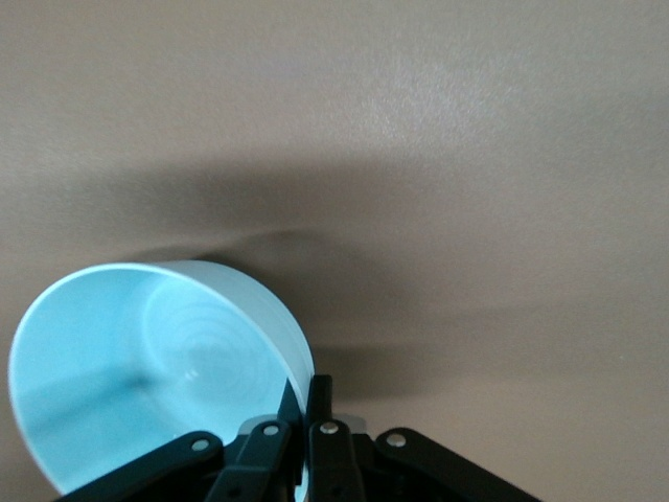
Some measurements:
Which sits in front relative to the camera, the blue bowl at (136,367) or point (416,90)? Point (416,90).
